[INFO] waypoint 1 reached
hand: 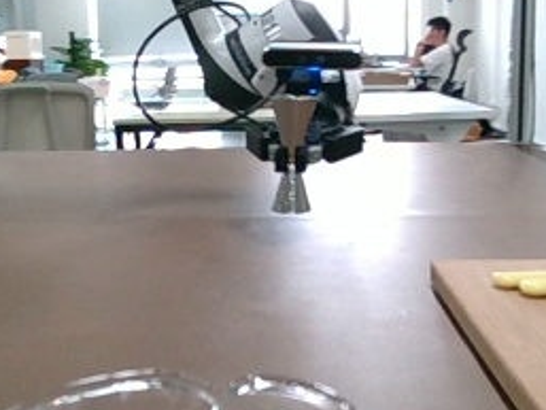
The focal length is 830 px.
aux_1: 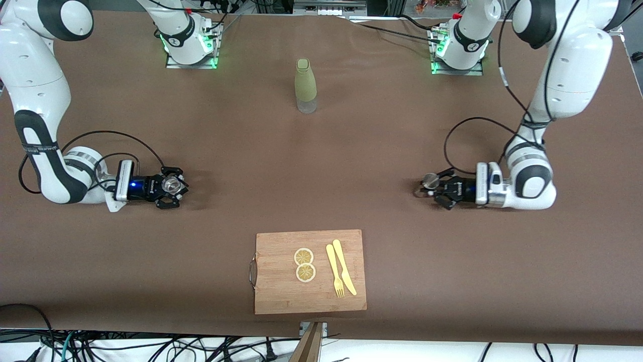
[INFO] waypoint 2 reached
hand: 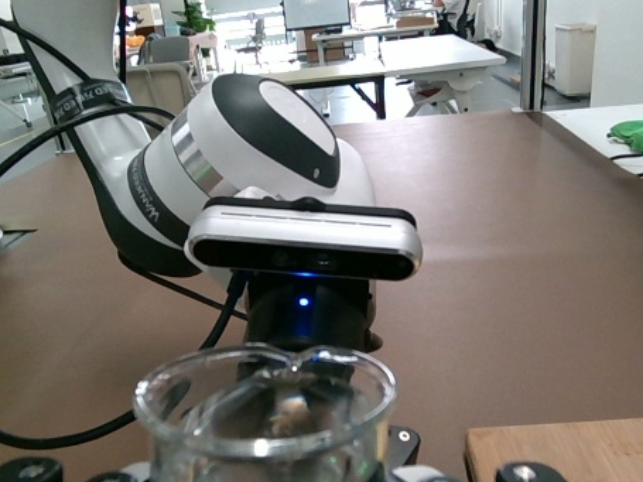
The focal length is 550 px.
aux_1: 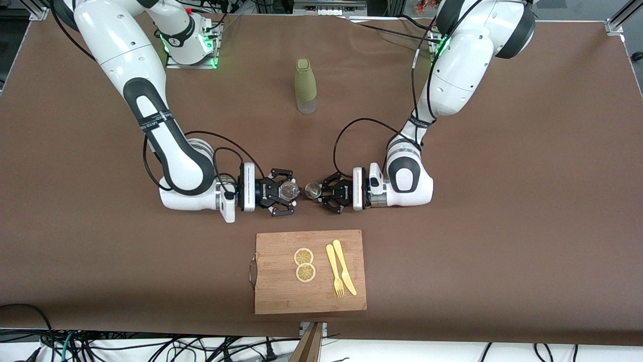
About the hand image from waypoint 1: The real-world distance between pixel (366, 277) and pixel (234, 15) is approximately 39.7 centimetres.
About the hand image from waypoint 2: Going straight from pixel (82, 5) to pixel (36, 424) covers 32.4 centimetres.
